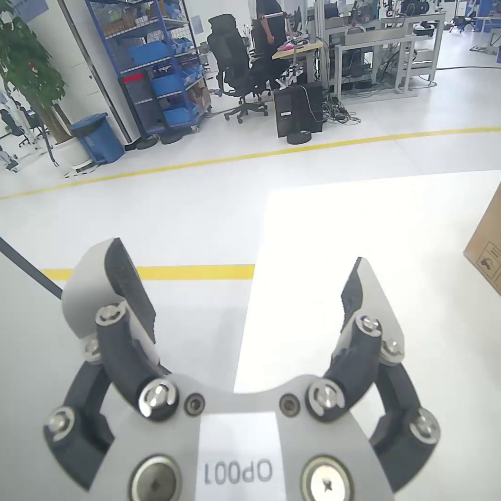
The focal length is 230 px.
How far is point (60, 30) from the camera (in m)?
1.93
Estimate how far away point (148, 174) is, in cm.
231.6
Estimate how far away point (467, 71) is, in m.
3.06
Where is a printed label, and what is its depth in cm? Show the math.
Pixel: (238, 448)
Opposite edges: (198, 456), (281, 456)
Apparent span = 281 - 198 = 83 px
Actual span ~ 1.8 cm
Distance = focal length * actual span / apparent span = 230 * 1.8 / 83 = 5.0 cm
